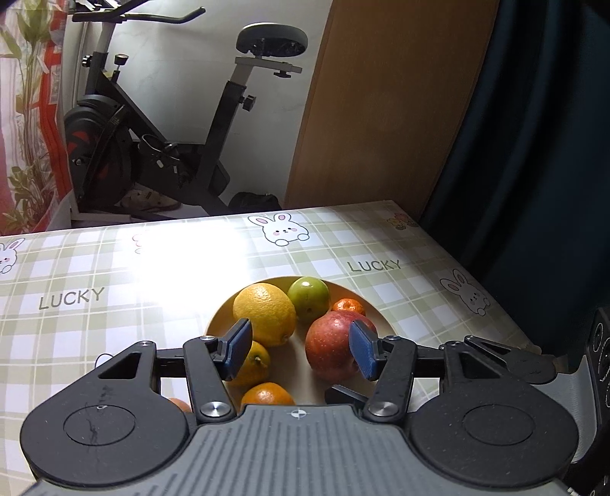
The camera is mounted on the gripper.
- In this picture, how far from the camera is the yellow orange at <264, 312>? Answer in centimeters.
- Estimated at 23.8 centimeters.
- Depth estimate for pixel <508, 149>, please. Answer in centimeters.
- I'd estimate 39.8 centimeters.
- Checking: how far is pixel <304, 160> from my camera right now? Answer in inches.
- Its depth is about 22.3 inches.
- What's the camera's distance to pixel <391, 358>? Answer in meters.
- I'd estimate 0.090 meters.
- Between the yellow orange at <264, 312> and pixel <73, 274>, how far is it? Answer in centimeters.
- I get 25.5 centimeters.
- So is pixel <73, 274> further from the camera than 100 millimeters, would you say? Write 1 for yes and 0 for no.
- 1
